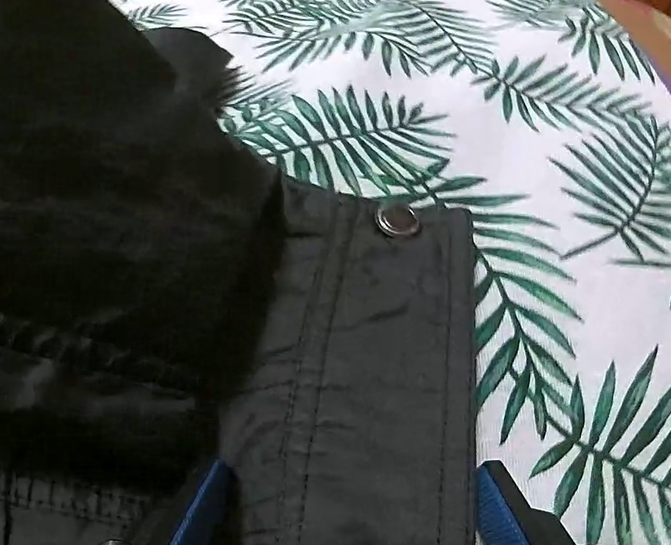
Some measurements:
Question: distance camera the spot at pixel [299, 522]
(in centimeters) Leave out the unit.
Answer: 8.9

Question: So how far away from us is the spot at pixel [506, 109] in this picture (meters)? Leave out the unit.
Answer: 0.215

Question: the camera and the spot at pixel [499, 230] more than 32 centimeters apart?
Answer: No.

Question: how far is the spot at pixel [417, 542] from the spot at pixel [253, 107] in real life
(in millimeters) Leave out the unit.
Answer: 202

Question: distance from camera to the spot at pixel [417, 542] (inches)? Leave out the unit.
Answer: 3.4

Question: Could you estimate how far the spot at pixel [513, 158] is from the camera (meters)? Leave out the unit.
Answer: 0.193

